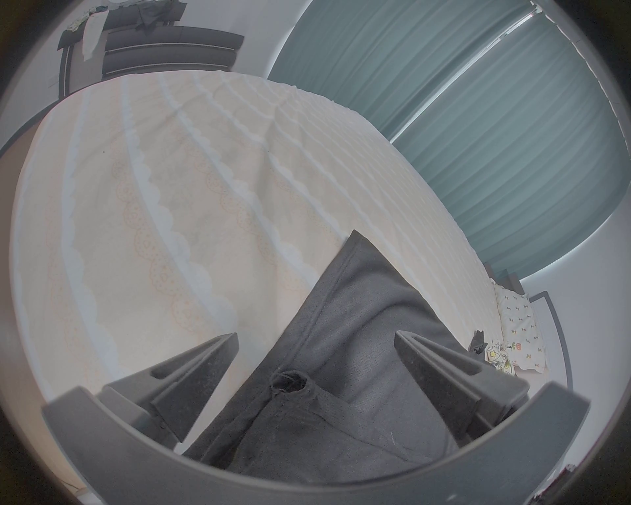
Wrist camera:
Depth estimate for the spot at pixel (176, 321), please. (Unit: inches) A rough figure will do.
3
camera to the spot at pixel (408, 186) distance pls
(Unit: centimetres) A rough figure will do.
55
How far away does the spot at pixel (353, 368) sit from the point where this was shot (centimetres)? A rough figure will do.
12
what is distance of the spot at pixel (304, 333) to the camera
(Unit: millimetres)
119
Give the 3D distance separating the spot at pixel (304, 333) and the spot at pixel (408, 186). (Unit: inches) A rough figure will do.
25
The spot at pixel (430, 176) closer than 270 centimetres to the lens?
yes
